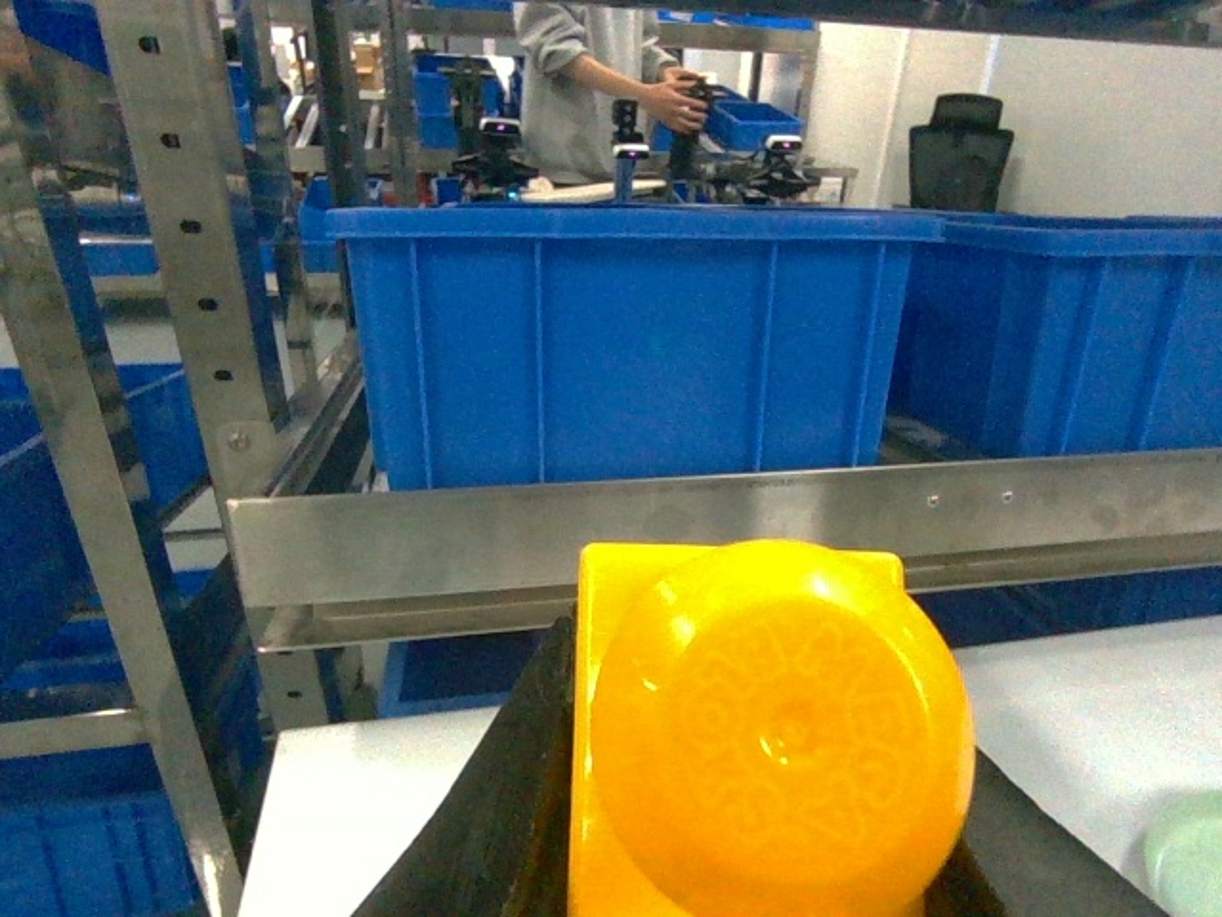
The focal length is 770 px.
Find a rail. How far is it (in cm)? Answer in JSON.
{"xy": [631, 526], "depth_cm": 47.1}
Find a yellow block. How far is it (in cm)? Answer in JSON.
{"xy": [764, 734], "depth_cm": 6.2}
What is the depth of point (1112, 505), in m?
0.555
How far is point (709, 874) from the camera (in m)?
0.062
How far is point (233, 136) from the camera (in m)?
0.461
